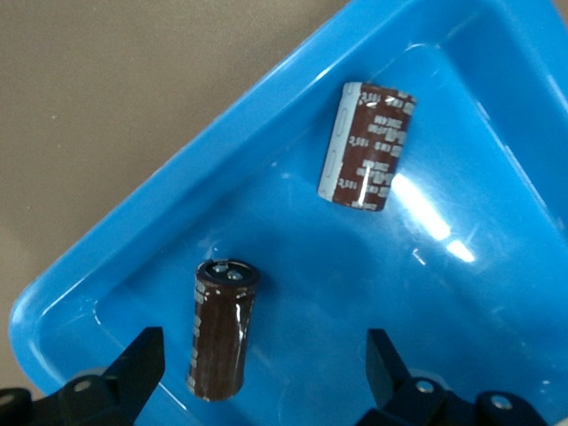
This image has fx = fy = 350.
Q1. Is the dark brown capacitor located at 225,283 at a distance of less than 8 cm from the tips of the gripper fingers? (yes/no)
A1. yes

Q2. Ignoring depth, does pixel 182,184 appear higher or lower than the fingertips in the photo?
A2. higher

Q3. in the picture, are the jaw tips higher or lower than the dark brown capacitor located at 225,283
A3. lower

